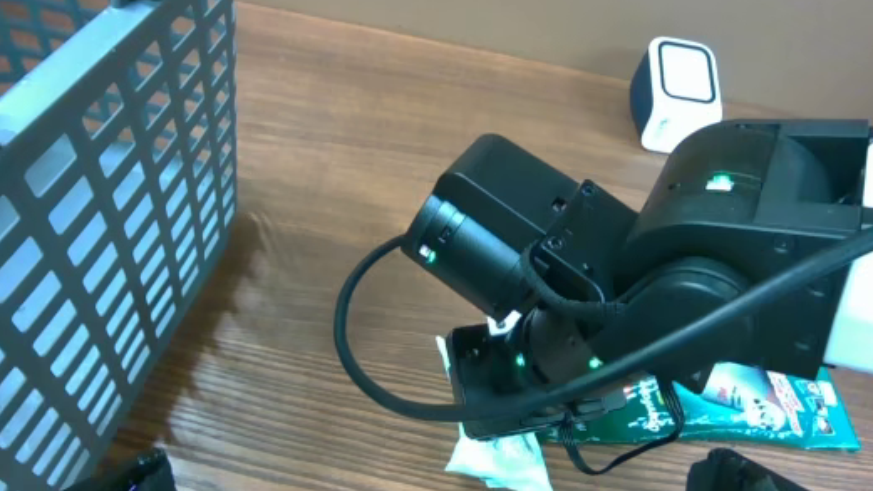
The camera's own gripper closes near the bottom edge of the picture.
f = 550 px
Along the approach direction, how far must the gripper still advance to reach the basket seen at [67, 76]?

6.0 in.

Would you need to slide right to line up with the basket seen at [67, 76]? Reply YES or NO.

NO.

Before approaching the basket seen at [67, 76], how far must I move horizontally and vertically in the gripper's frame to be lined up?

5.7 in to the left, then 2.1 in up.

